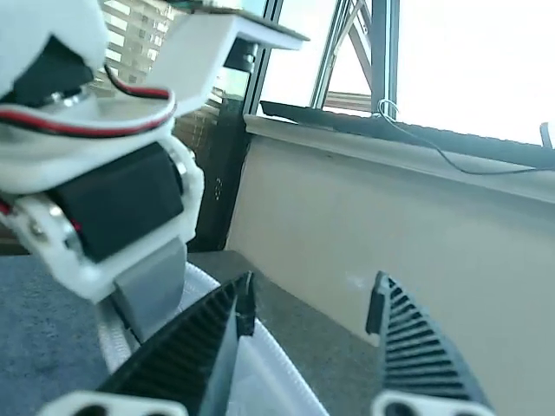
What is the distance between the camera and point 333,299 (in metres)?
0.58

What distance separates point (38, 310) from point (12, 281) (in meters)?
0.08

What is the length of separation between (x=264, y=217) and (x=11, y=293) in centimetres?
38.1

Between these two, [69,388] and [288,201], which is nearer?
[69,388]

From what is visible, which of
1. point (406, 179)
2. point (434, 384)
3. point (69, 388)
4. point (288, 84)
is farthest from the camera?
point (288, 84)

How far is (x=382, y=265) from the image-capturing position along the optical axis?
1.737 ft

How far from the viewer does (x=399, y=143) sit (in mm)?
480

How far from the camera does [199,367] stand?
0.289ft

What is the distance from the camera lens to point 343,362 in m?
0.49

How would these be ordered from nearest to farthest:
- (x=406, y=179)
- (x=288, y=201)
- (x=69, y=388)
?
(x=69, y=388)
(x=406, y=179)
(x=288, y=201)

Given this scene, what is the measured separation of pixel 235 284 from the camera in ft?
0.39

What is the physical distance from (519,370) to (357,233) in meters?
0.25

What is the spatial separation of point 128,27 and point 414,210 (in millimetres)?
511

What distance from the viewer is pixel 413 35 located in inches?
23.72

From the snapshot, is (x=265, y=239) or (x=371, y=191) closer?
(x=371, y=191)

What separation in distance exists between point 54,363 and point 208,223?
0.44 meters

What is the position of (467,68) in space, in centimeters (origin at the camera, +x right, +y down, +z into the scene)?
(25.4, -19.9, 55.6)

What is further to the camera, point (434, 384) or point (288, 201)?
point (288, 201)

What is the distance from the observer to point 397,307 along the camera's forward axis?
10.4 cm

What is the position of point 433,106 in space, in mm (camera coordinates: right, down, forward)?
(224, -158, 606)

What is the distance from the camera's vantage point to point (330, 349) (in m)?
0.52

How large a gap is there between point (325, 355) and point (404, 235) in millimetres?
184

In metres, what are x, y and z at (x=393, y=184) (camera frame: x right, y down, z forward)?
(0.140, -0.032, 0.521)
